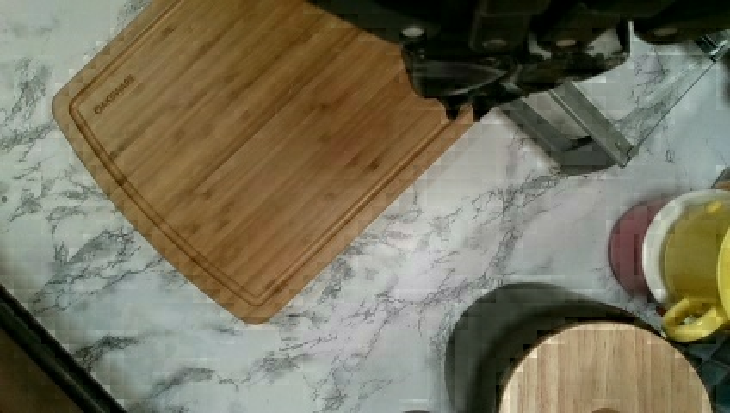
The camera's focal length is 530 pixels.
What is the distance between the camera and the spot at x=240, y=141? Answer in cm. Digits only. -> 50
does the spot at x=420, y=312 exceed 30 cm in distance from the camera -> Yes.
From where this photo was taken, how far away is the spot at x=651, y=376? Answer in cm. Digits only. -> 36
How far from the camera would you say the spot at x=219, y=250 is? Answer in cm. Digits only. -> 50
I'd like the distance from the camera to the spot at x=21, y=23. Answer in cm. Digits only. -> 51
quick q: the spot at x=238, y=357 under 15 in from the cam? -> No.
